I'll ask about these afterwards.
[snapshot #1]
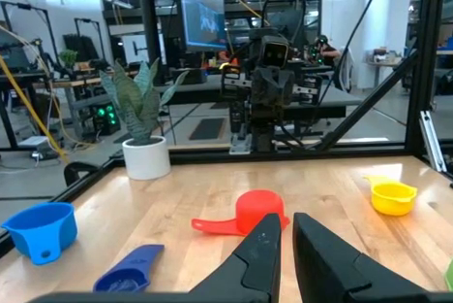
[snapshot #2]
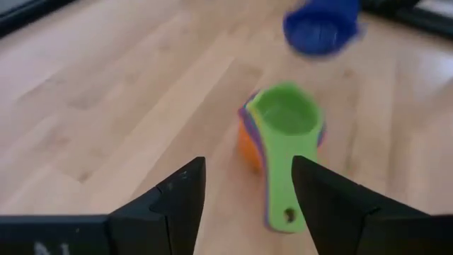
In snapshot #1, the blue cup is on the left.
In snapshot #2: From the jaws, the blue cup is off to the right as seen in the photo.
